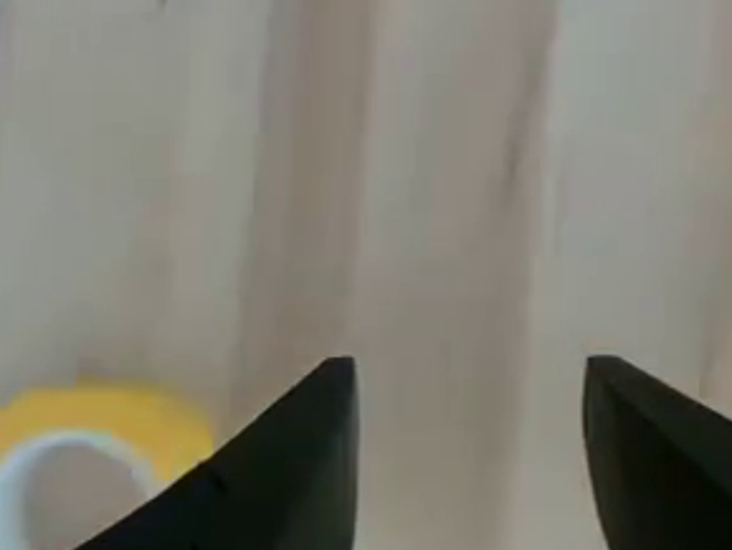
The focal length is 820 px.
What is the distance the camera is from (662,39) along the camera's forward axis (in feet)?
0.659

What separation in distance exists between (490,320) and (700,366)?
0.172 ft

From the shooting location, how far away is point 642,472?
0.288ft

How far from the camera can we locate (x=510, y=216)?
20.0 cm

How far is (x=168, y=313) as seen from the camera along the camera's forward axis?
0.202 metres

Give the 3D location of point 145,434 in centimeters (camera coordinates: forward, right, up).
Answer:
(18.2, -4.7, -3.4)

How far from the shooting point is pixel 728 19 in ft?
0.658

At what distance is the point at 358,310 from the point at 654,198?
7.7 centimetres

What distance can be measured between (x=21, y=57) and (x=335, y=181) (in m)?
0.083

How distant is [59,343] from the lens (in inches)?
7.98

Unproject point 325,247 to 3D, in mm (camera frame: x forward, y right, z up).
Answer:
(201, -10, 7)

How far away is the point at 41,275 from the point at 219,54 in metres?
0.069

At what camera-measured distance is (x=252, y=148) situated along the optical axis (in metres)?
0.203

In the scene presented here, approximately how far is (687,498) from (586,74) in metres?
0.144

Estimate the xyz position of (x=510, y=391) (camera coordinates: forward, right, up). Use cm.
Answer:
(19.8, 3.5, -2.8)

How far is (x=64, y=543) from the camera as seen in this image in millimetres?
200

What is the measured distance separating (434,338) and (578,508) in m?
0.053

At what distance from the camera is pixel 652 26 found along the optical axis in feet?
0.660
